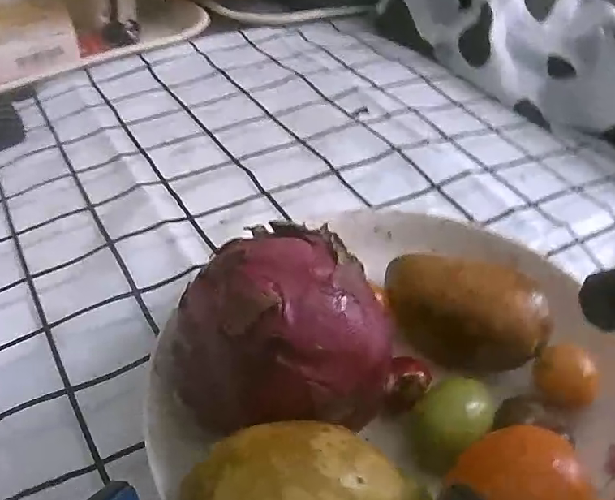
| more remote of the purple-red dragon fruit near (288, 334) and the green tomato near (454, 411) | the green tomato |
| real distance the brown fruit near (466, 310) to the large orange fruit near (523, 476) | 82 millimetres |
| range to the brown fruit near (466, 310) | 234 millimetres |
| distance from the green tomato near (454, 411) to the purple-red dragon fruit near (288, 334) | 76 millimetres |
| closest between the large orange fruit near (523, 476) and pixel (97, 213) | the large orange fruit near (523, 476) |
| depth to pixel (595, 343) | 243 millimetres |
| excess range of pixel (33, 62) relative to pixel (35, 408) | 219 millimetres |
